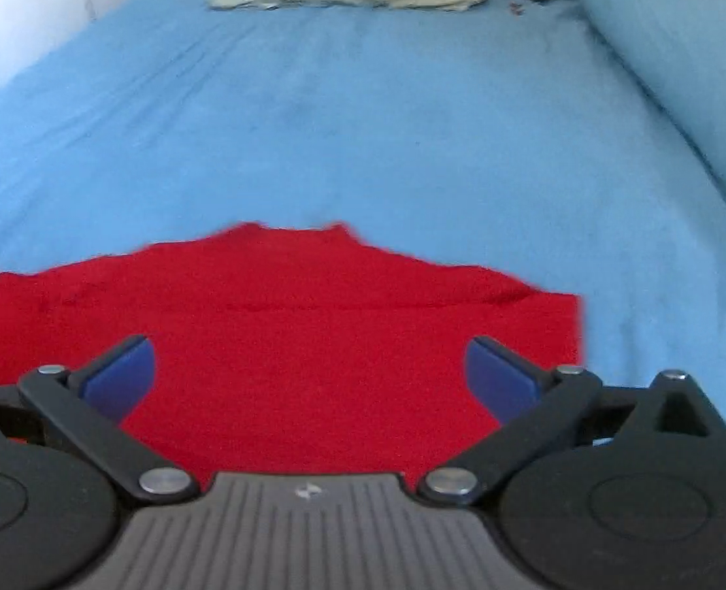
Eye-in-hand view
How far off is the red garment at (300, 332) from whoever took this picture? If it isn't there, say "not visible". I'd estimate 32.6 centimetres.
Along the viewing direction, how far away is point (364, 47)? Roughly 73.4 centimetres.
